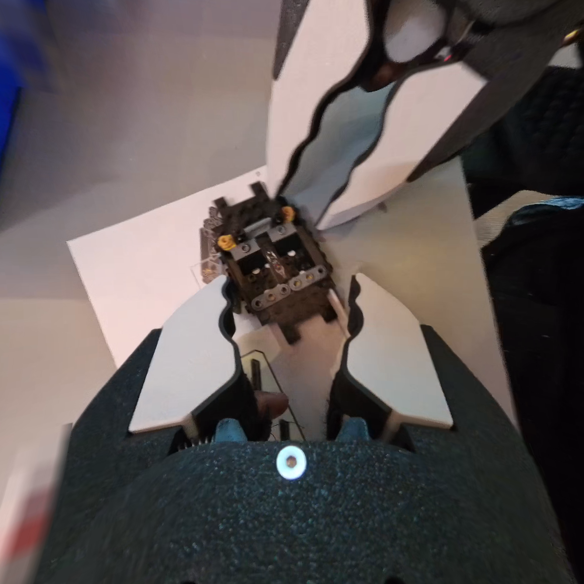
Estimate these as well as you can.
Question: From the camera's point of view, is point (575,314) or point (290,330) farther away?
Answer: point (575,314)

Question: From the camera's point of view, is point (35,116) or point (476,440) farther away?
Answer: point (35,116)

Question: From the camera's point of view, is point (473,223) or point (556,248) farther away?
Answer: point (556,248)

Question: Now find how far point (476,440) is from point (575,314).
Answer: 21.4 cm

Question: What depth would a depth sensor at the camera report for point (334,15)?
Answer: 9.0 cm

